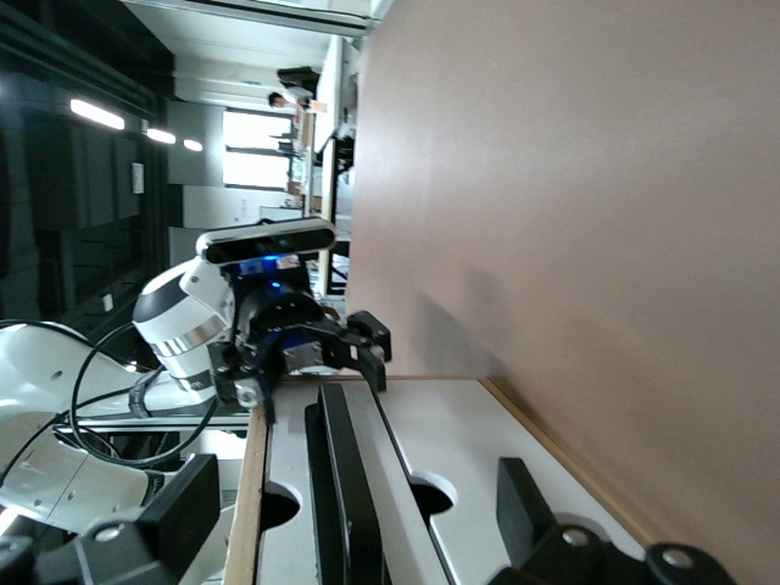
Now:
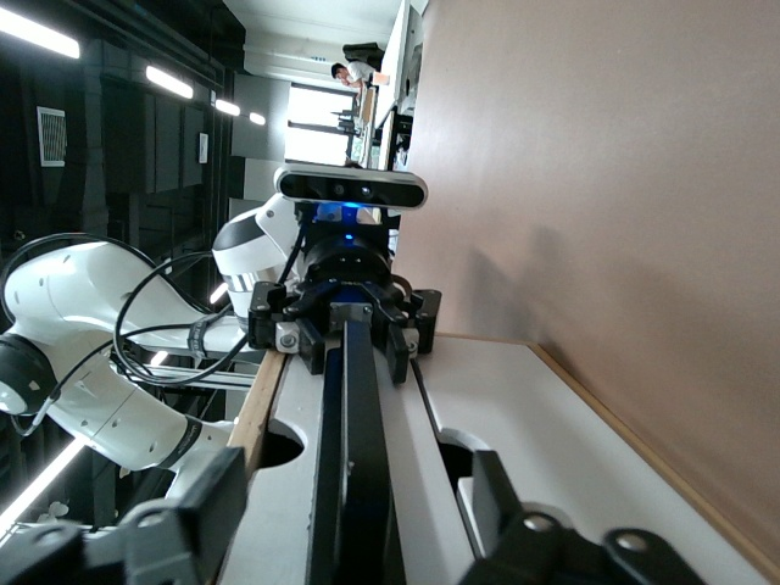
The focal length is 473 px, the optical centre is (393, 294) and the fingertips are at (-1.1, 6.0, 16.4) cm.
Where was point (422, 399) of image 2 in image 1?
[391, 444]
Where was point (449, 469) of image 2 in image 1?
[421, 507]
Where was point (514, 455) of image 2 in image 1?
[474, 488]
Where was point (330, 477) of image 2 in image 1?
[329, 529]
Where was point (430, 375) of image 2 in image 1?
[393, 419]
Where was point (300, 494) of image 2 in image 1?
[304, 547]
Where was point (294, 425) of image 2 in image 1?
[287, 485]
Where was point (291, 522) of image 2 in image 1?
[302, 572]
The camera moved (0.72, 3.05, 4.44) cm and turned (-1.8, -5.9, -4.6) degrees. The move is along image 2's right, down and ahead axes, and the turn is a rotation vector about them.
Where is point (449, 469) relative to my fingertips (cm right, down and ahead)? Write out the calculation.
Same point in image 1: (421, 507)
Lens distortion: small
Without the rotation = (421, 507) rotated by (1.8, 5.9, 4.6) degrees = (453, 495)
Disparity in y = 495 − 469 = 26 px
Pixels from centre = 495 − 294 = 201 px
Depth = (focal length × move down − pixels from centre × move ahead) ÷ disparity = (473 × 3.05 − 201 × 4.44) ÷ 26 = (1442.65 − 892.44) ÷ 26 = 550.21 ÷ 26 = 21.2 cm
Right of the camera = (x − centre x) × depth ÷ focal length = (449 − 393) × 21.2 ÷ 473 = 2.5 cm
Down from the camera = (y − centre y) × depth ÷ focal length = (469 − 294) × 21.2 ÷ 473 = 7.8 cm
From the fingertips = (right, down, depth) − fingertips = (2.5, 7.8, 21.2) − (-1.1, 6.0, 16.4) = (3.6, 1.8, 4.8) cm
Between the fingers? no
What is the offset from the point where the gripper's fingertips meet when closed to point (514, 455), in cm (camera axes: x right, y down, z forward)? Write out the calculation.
Same point in image 1: (474, 488)
Lens distortion: small
Without the rotation = (474, 488) rotated by (1.8, 5.9, 4.6) degrees = (508, 483)
Disparity in y = 483 − 455 = 28 px
Pixels from centre = 483 − 294 = 189 px
Depth = (focal length × move down − pixels from centre × move ahead) ÷ disparity = (473 × 3.05 − 189 × 4.44) ÷ 28 = (1442.65 − 839.16) ÷ 28 = 603.49 ÷ 28 = 21.6 cm
Right of the camera = (x − centre x) × depth ÷ focal length = (514 − 393) × 21.6 ÷ 473 = 5.5 cm
Down from the camera = (y − centre y) × depth ÷ focal length = (455 − 294) × 21.6 ÷ 473 = 7.4 cm
From the fingertips = (right, down, depth) − fingertips = (5.5, 7.4, 21.6) − (-1.1, 6.0, 16.4) = (6.6, 1.4, 5.2) cm
Between the fingers? no
